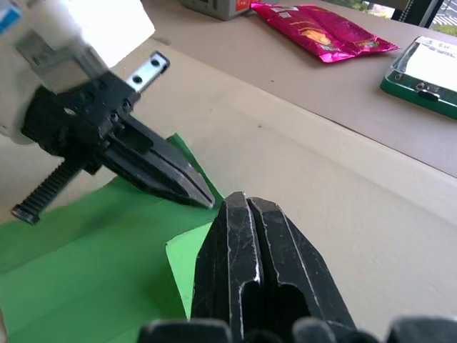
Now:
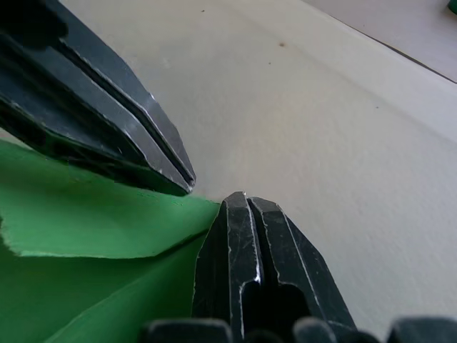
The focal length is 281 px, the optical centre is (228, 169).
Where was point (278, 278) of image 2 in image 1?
on the gripper
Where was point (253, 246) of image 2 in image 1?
on the gripper
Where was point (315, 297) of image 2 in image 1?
on the gripper
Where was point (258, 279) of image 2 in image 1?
on the gripper
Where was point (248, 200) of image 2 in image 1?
on the gripper
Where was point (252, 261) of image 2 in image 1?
on the gripper
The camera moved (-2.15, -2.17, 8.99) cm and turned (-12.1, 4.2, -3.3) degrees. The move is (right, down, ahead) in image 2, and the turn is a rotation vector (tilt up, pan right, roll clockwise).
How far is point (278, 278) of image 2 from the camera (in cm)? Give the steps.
In image 1: it moves with the camera, so can't triangulate
Depth by eye ≈ 5.8 cm
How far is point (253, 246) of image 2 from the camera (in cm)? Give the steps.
In image 1: it moves with the camera, so can't triangulate
Depth by eye ≈ 6.5 cm
